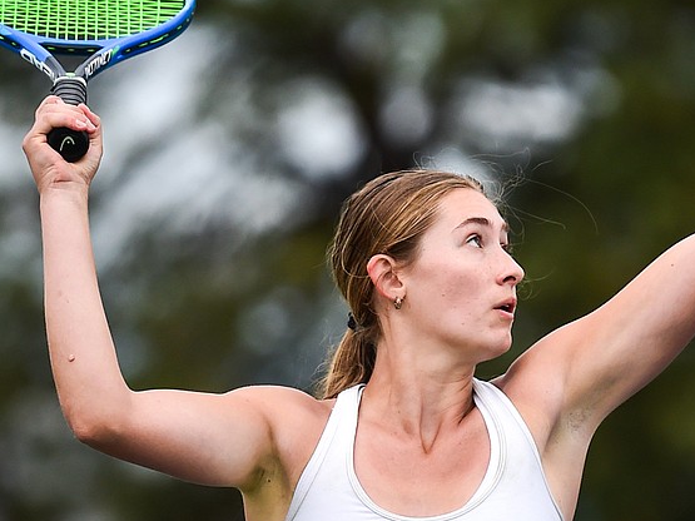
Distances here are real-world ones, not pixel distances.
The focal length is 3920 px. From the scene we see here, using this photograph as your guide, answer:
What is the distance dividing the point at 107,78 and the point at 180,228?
5.08ft

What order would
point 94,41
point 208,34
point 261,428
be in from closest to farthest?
point 261,428 < point 94,41 < point 208,34

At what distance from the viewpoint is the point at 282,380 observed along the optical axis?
110 feet

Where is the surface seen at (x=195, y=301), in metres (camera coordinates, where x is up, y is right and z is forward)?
(-0.34, -1.26, 32.77)

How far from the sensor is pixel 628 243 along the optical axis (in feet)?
93.0

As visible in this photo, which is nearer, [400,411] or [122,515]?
[400,411]

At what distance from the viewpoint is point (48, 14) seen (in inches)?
307

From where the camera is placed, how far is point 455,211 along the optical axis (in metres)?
6.95

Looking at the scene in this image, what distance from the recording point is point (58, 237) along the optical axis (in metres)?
6.30

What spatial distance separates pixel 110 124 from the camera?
3668 cm

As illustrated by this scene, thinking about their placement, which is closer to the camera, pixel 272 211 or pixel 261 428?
pixel 261 428

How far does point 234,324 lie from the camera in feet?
108

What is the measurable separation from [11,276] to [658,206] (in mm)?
8814

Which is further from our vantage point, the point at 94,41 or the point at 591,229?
the point at 591,229

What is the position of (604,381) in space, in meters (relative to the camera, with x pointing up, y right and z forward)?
(-0.21, 0.45, 6.94)

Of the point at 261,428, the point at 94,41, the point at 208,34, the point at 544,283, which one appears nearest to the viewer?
the point at 261,428

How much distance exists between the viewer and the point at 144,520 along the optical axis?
34.4 meters

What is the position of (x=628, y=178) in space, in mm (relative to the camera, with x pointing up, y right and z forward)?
(600, 2055, 28687)

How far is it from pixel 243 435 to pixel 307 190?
30859mm

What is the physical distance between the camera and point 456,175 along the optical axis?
7.17 m

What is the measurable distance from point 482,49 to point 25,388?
200 inches

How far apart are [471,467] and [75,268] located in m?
0.81

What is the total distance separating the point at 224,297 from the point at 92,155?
87.3 ft
